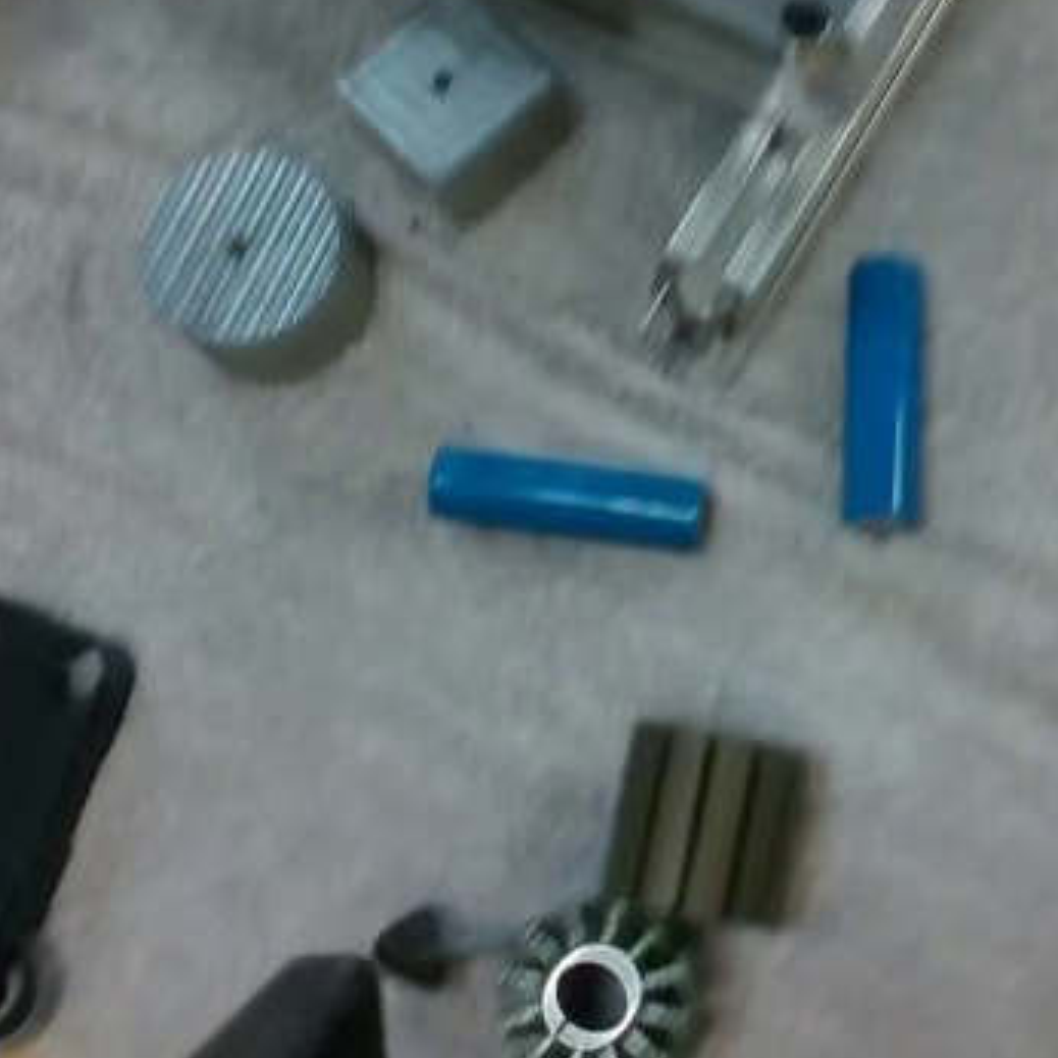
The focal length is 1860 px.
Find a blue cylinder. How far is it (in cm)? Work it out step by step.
Position in the image: (506, 490)
Endpoints: (428, 481), (707, 516)
Apparent size = sqrt((707 - 428)^2 + (516 - 481)^2) = 281 px
Real size: about 6.6 cm
Distance = focal length * real size / apparent size = 1860 * 6.6 / 281 = 43.7 cm
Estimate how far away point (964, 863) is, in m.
0.41
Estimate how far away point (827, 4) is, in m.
0.41
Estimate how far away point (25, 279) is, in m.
0.47
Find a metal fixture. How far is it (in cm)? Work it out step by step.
Position in the image: (600, 986)
Endpoints: (499, 998), (695, 998)
Apparent size = 695 - 499 = 196 px
Real size: about 4.0 cm
Distance = focal length * real size / apparent size = 1860 * 4.0 / 196 = 38.0 cm
